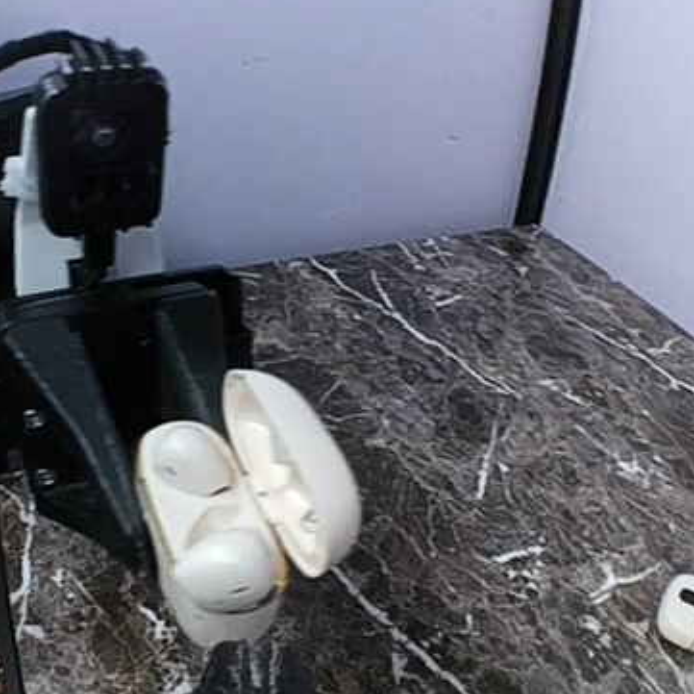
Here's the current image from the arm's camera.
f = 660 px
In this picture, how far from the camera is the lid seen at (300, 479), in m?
Around 0.127m.
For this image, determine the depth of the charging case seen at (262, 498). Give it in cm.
That's 13.8cm.
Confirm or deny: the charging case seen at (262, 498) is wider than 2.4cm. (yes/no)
Yes
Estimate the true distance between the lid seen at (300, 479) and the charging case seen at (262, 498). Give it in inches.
Estimated: 0.6in.
